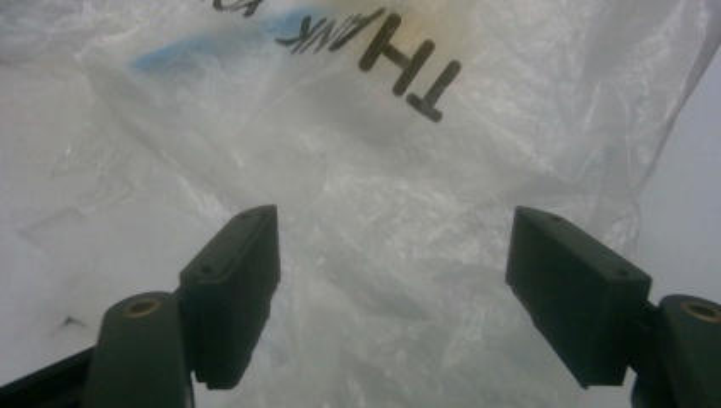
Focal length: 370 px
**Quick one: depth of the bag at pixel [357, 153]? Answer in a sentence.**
It's roughly 7.3in from the lens.

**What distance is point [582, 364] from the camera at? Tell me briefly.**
2.9in from the camera.

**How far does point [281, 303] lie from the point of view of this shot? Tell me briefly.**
6.1in, roughly.

